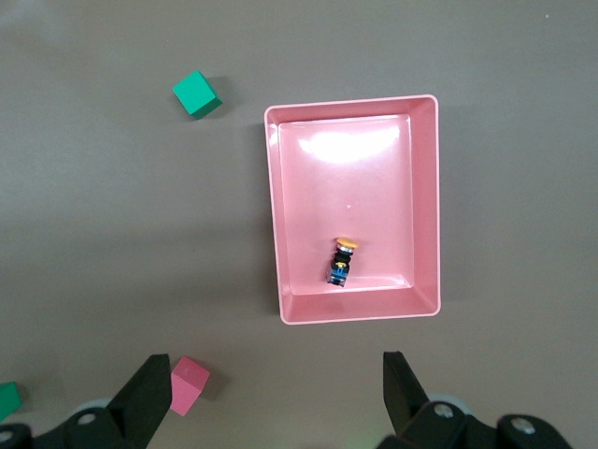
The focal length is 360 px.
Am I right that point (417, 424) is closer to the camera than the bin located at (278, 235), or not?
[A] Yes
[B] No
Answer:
A
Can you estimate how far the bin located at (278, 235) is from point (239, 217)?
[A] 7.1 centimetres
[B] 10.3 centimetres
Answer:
B
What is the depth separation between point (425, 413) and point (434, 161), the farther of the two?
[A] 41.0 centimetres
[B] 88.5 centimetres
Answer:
A
